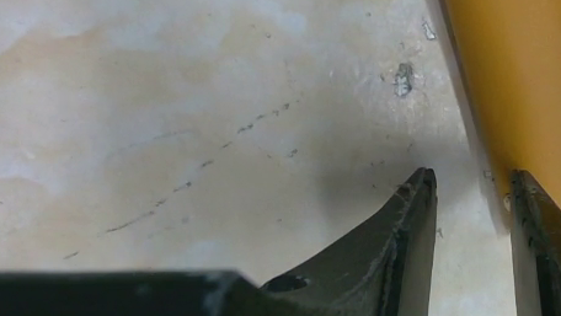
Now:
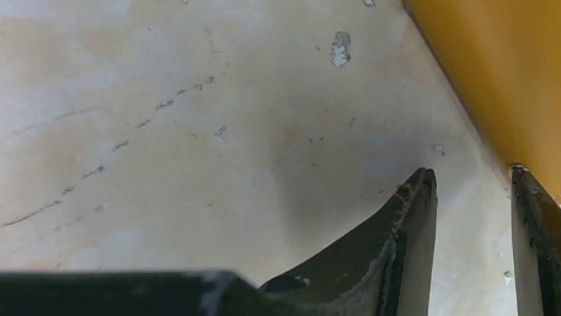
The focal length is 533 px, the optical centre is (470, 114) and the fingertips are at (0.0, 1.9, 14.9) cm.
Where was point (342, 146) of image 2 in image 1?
[400, 170]
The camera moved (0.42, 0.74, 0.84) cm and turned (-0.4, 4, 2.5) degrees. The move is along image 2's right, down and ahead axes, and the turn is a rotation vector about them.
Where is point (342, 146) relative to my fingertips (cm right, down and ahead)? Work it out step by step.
In image 1: (400, 170)
Lens distortion: small
Corrected for the turn = (400, 170) rotated by (0.4, -4, -2.5) degrees = (364, 171)
Shift in y = 171 - 146 = 25 px
Pixels from centre = 171 - 114 = 57 px
Depth = (focal length * move down - pixels from centre * move ahead) / shift = (533 * 0.74 - 57 * 0.84) / 25 = (394.42 - 47.88) / 25 = 346.54 / 25 = 13.9 cm
Right of the camera = (x - centre x) * depth / focal length = (342 - 470) * 13.9 / 533 = -3.3 cm
Down from the camera = (y - centre y) * depth / focal length = (146 - 114) * 13.9 / 533 = 0.8 cm
From the fingertips = (right, down, depth) - fingertips = (-3.3, 0.8, 13.9) - (0.0, 1.9, 14.9) = (-3.3, -1.1, -1.0) cm
Would closing now pinch that exact spot? maybe
